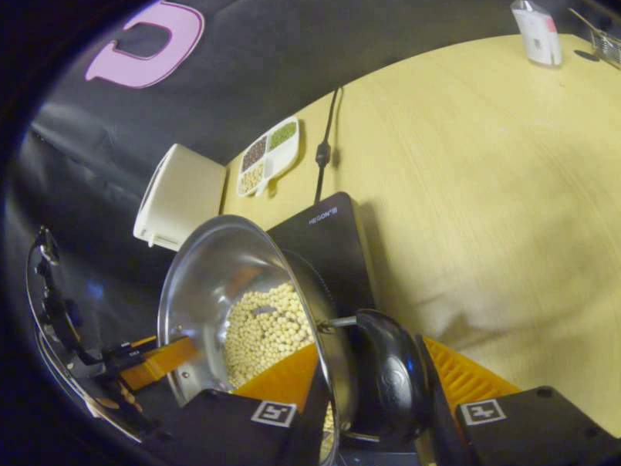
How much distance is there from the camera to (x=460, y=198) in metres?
0.200

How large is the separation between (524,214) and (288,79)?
1.495 feet

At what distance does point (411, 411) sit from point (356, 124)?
0.382 metres

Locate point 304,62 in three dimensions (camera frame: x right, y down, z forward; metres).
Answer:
(-0.039, -0.351, 0.353)

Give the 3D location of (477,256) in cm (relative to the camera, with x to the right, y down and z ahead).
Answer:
(14.0, 2.2, 17.3)

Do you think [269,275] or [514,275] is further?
[269,275]

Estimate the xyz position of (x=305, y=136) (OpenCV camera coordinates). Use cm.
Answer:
(-1.8, -19.2, 40.7)

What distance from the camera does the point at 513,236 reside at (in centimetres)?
15.6

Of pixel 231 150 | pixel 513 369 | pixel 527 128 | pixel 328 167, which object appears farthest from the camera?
pixel 231 150

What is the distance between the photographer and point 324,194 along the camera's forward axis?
1.050ft

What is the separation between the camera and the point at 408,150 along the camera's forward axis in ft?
0.855

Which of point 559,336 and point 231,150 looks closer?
point 559,336

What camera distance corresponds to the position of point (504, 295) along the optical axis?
146 mm

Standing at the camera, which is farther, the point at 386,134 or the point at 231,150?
the point at 231,150

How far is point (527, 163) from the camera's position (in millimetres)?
162

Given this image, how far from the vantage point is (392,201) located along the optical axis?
25.0 cm

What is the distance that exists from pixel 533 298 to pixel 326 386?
0.172 metres

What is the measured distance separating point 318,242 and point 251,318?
0.119 m

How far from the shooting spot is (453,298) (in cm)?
17.4

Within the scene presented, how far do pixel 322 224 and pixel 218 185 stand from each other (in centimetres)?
38.1

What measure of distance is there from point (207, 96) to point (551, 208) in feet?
1.846

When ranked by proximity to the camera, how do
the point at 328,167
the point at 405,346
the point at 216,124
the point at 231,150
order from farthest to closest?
the point at 231,150
the point at 216,124
the point at 328,167
the point at 405,346

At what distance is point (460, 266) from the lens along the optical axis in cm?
18.0
